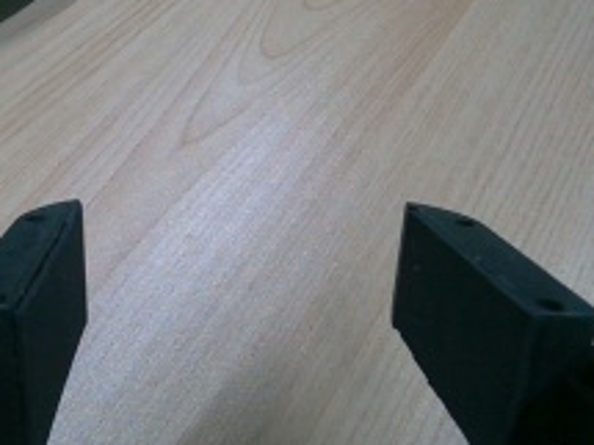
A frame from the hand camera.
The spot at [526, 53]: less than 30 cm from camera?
Yep.
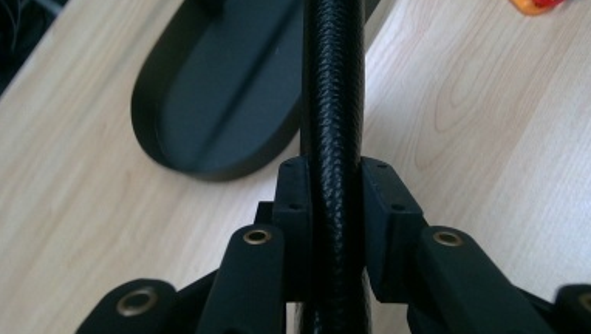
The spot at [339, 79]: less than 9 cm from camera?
Nope.
